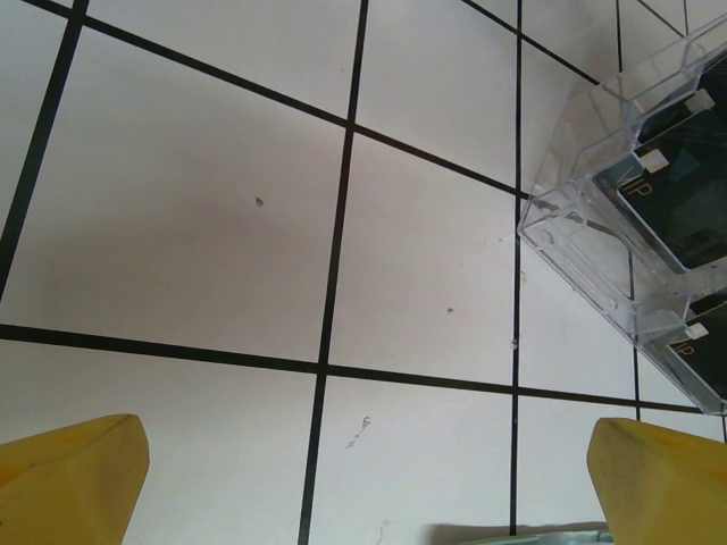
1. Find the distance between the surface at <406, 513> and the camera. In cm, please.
17.1 cm from the camera.
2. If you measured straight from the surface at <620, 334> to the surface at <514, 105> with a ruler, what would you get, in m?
Estimated: 0.145 m.
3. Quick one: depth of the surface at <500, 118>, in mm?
236 mm.
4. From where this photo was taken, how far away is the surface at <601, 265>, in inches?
It's about 10.2 in away.
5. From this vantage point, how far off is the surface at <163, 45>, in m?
0.155 m or so.
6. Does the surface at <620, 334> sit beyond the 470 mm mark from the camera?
No.
